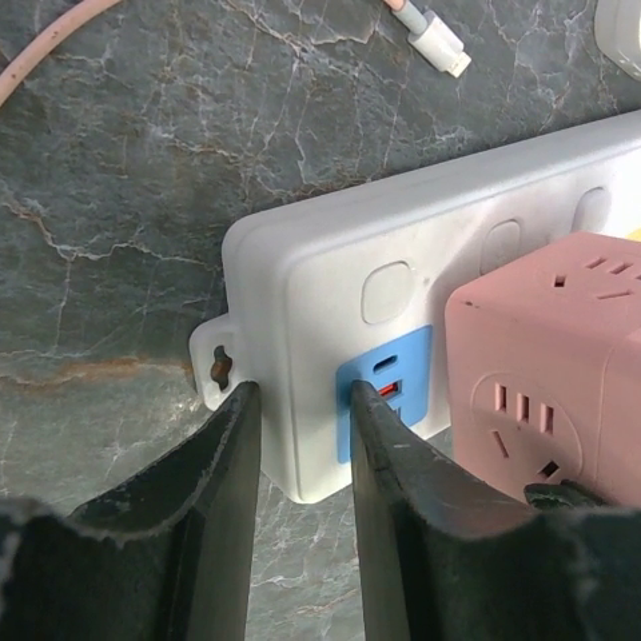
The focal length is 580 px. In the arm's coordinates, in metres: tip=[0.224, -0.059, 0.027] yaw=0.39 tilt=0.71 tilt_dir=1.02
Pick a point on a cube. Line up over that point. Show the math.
Cube: pixel (630, 361)
Spot straight below the gripper: (303, 394)
Gap right in the image ≈ 0.035 m
Gap up in the image ≈ 0.029 m
Image right, in the arm's axes = (cos(yaw), sin(yaw)) = (cos(0.39), sin(0.39)) = (0.925, 0.380)
Image up, in the arm's axes = (-sin(yaw), cos(yaw)) = (-0.380, 0.925)
Move = gap right × image right + gap up × image up = 0.035 × (0.925, 0.380) + 0.029 × (-0.380, 0.925) = (0.021, 0.040) m
Goal = tip + move = (0.224, -0.059) + (0.021, 0.040) = (0.245, -0.019) m
Length of the move = √(0.021² + 0.040²) = 0.045 m
Already lined up (within 0.02 m)? 0.045 ≥ 0.02, so no
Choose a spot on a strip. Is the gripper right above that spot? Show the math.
Strip: pixel (537, 188)
Spot straight below the gripper: (303, 394)
Gap right in the image ≈ 0.073 m
Gap up in the image ≈ 0.044 m
Image right, in the arm's axes = (cos(yaw), sin(yaw)) = (cos(0.39), sin(0.39)) = (0.925, 0.380)
Image up, in the arm's axes = (-sin(yaw), cos(yaw)) = (-0.380, 0.925)
Move = gap right × image right + gap up × image up = 0.073 × (0.925, 0.380) + 0.044 × (-0.380, 0.925) = (0.051, 0.068) m
Goal = tip + move = (0.224, -0.059) + (0.051, 0.068) = (0.275, 0.009) m
Length of the move = √(0.051² + 0.068²) = 0.085 m
Lined up (within 0.02 m)? 0.085 ≥ 0.02, so no
